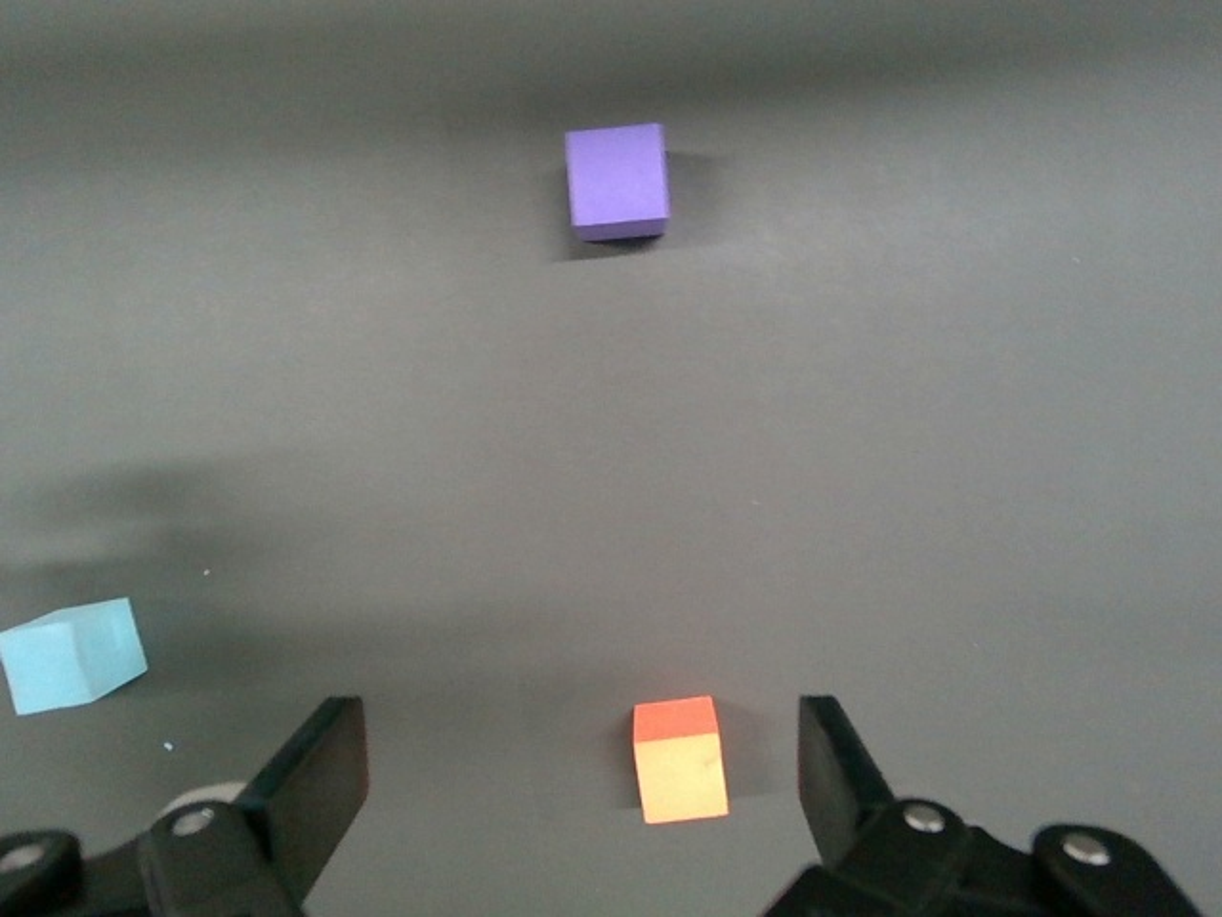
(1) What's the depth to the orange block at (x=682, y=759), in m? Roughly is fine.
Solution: 0.53 m
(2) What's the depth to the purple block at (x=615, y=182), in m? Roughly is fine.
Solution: 0.49 m
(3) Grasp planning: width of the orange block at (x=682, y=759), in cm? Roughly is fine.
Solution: 6 cm
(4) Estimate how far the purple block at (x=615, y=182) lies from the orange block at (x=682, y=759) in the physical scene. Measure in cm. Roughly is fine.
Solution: 40 cm
